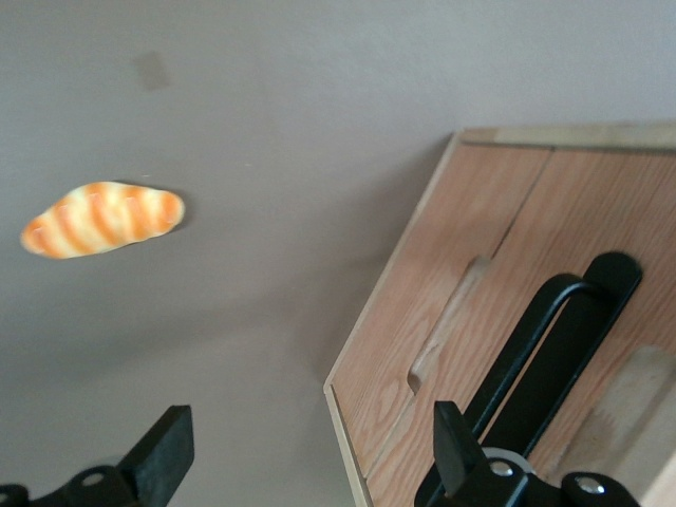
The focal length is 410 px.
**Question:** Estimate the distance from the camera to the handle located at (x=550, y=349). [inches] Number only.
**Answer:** 9.0

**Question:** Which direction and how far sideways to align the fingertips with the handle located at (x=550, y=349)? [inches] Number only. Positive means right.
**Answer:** +5.1

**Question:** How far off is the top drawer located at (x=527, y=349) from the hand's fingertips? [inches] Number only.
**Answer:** 4.6

